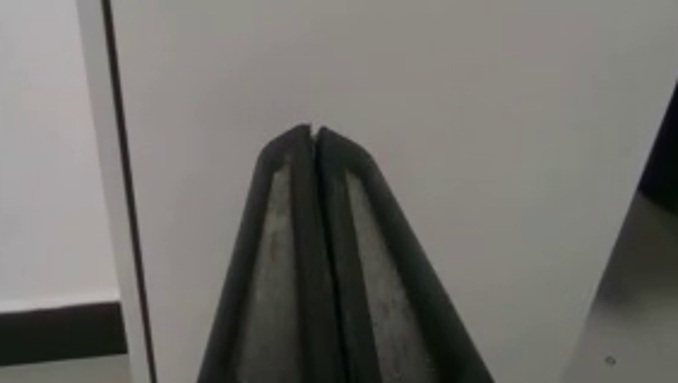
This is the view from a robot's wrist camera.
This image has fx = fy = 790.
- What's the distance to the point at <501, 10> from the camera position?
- approx. 33.5 centimeters
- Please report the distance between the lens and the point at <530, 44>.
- approx. 34.9 centimeters
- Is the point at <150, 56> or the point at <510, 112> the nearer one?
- the point at <150, 56>
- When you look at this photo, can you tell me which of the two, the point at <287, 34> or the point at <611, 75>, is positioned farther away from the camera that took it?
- the point at <611, 75>
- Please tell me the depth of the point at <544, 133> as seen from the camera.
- approx. 38.4 centimeters
